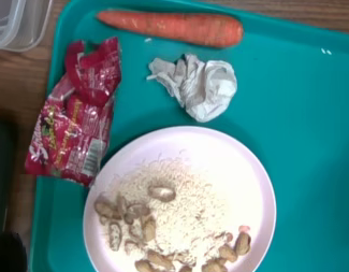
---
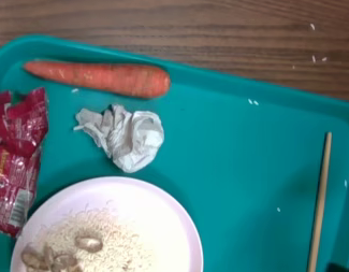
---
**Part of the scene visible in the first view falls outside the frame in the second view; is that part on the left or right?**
left

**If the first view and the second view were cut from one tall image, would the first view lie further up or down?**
down

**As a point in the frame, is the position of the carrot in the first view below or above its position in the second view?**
above

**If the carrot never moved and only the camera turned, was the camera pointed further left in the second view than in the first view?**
no

